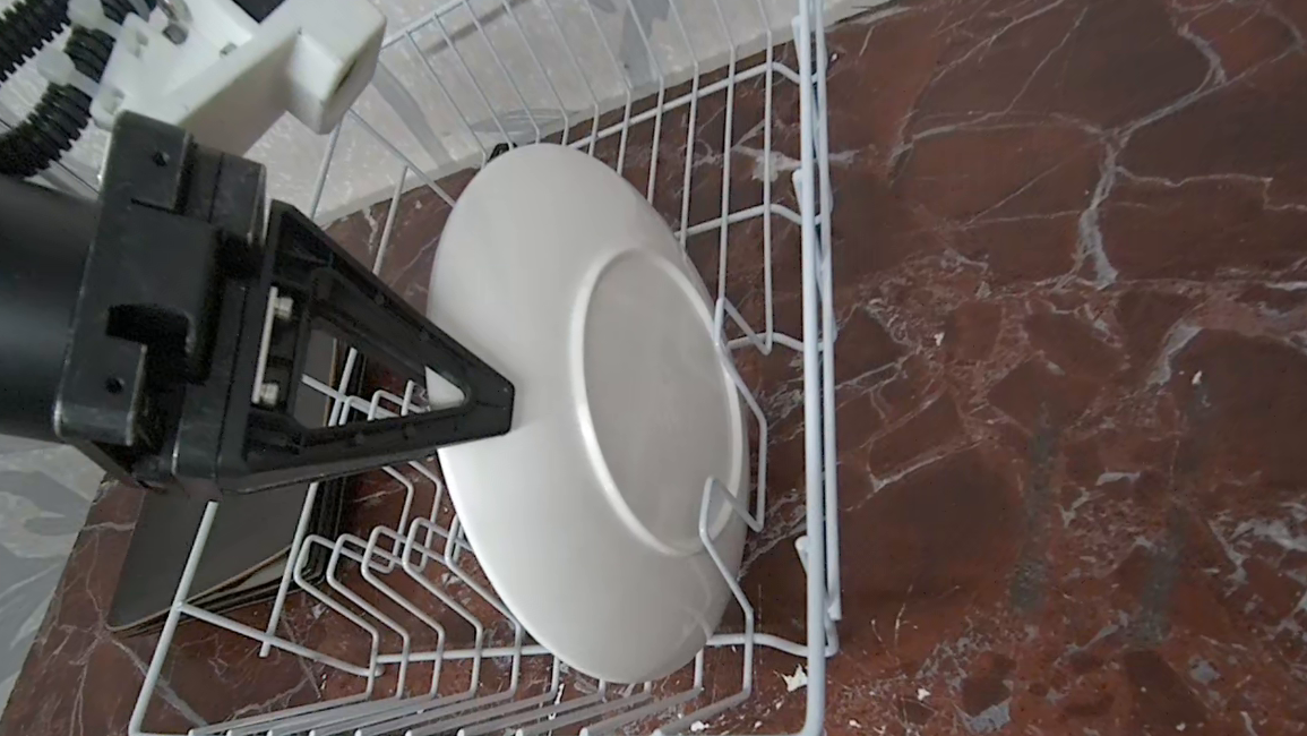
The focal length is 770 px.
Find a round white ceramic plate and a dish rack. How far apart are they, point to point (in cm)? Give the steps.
Round white ceramic plate: pixel (568, 290), depth ≈ 27.7 cm
Dish rack: pixel (644, 49), depth ≈ 57.3 cm
Difference across the image ≈ 24.1 cm
Depth difference = 57.3 - 27.7 = 29.6 cm
Straight-line distance = √(difference across the image² + depth difference²) = √(24.1² + 29.6²) = 38.2 cm
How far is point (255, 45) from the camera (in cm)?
19.9
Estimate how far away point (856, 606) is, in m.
0.336
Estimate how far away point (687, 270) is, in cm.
32.6
